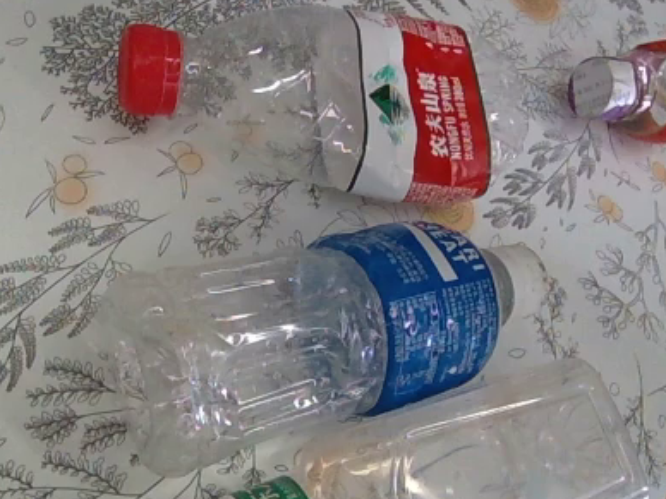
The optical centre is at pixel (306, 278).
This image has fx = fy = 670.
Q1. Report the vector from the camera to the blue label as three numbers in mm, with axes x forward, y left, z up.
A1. (211, -39, 0)

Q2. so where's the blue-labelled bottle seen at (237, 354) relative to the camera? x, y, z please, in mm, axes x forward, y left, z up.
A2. (180, 18, -20)

